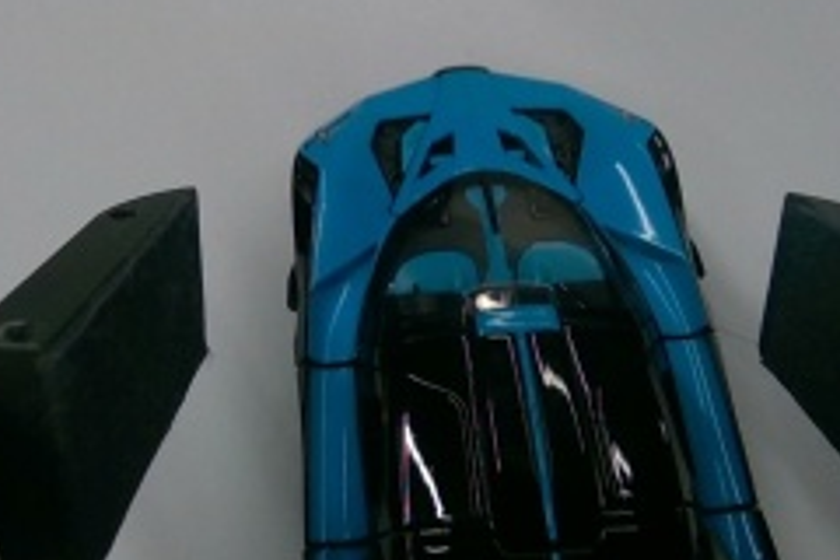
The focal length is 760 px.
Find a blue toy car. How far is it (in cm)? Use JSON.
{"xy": [526, 449], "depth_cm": 10.0}
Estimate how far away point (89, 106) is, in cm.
16.8
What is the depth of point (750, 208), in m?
0.15
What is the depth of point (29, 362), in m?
0.06
